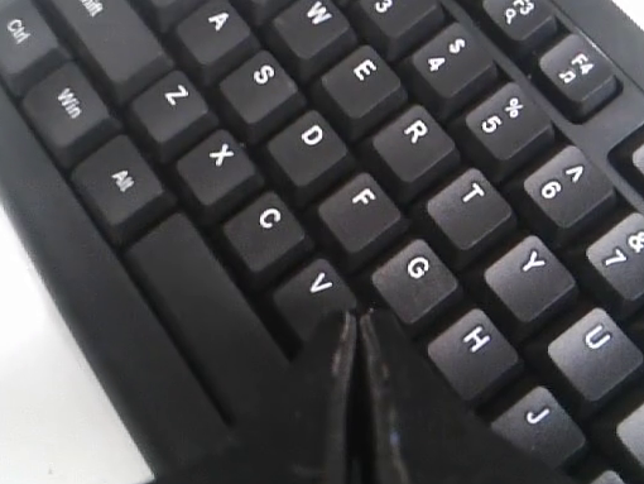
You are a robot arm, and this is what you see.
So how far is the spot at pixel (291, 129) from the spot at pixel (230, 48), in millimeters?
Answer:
Approx. 25 mm.
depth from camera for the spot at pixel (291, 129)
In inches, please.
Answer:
Approx. 5.5 in.
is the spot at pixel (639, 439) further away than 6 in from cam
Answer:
No.
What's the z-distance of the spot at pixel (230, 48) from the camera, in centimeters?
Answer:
Approx. 14.7 cm.
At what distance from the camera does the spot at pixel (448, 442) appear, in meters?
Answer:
Approx. 0.071 m.
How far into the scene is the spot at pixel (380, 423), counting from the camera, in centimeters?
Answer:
Approx. 7.7 cm.
